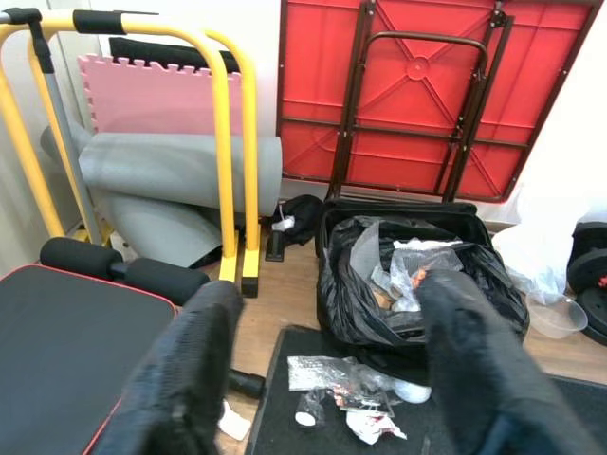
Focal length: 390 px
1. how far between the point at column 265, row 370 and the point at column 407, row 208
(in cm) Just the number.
58.4
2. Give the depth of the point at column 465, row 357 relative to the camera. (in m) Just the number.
0.073
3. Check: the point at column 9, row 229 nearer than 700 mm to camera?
no
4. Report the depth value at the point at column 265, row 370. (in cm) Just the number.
98.3
